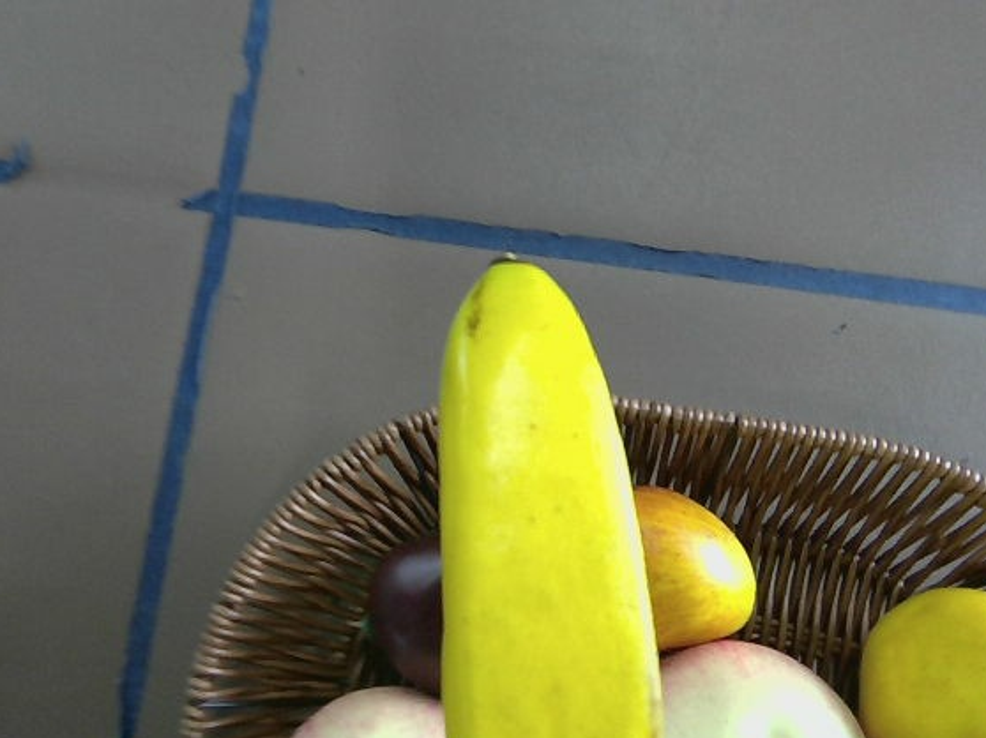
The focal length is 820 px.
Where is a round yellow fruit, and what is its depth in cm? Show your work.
Location: (698, 565)
Edge pixels: (688, 497), (711, 640)
Span in pixels = √((711 − 688)² + (640 − 497)²) = 145 px
Physical span ≈ 4.4 cm
Distance from the camera = focal length × physical span / span in pixels = 820 × 4.4 / 145 = 24.9 cm
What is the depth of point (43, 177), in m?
0.335
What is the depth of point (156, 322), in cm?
32.5
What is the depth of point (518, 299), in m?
0.135
